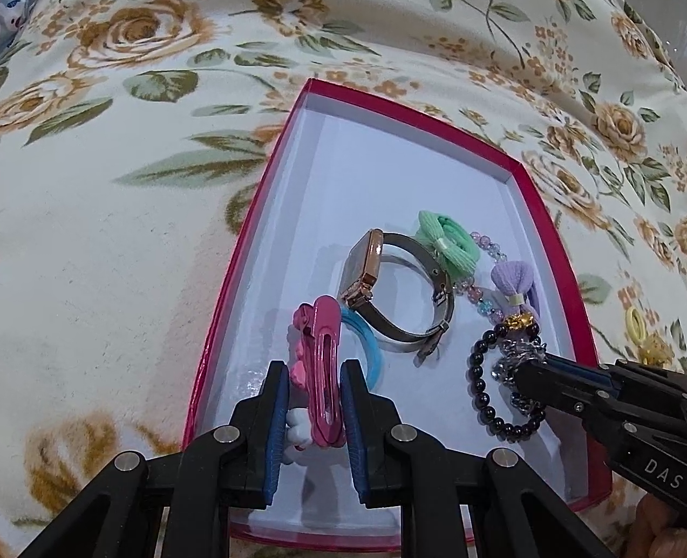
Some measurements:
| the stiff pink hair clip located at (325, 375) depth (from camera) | 11.8 cm |
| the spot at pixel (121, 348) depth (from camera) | 11.4 cm |
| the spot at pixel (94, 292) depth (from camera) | 12.4 cm |
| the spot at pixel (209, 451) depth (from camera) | 6.8 cm |
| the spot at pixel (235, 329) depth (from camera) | 13.1 cm |
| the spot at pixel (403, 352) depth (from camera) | 15.3 cm |
